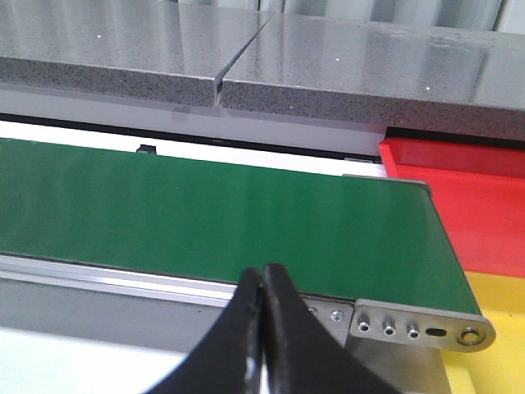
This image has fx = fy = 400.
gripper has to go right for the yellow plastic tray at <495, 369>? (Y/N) Y.
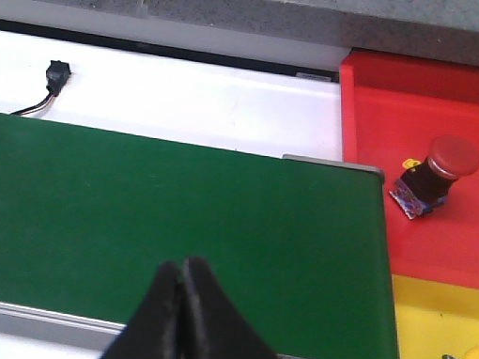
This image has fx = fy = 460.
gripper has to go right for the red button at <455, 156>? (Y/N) Y.
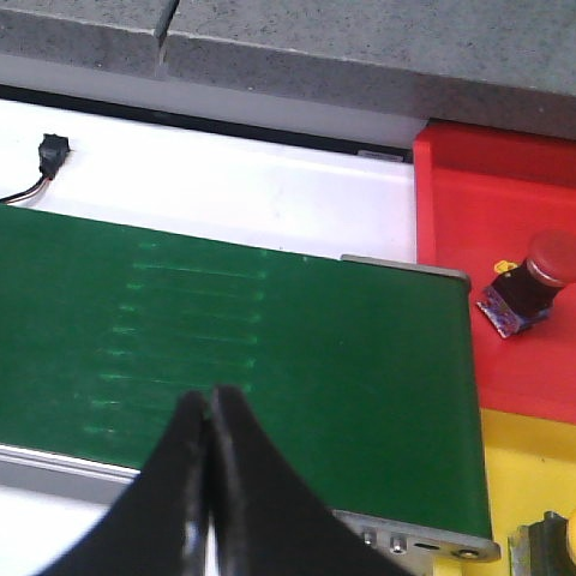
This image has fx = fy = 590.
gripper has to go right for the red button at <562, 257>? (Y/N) Y.
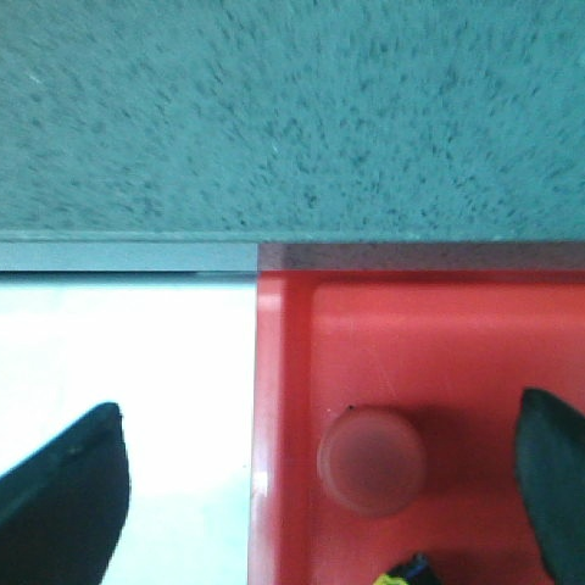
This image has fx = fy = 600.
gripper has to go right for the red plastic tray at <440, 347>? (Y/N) Y.
